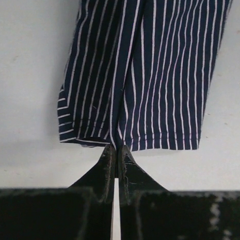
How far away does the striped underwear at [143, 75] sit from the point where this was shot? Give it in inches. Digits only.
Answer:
6.0
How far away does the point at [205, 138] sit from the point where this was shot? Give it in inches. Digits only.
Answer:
7.9
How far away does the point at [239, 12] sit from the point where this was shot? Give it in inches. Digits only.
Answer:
6.1
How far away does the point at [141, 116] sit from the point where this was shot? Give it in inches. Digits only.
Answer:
6.6
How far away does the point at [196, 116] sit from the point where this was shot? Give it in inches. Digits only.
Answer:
7.2
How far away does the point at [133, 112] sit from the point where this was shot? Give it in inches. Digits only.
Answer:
6.4
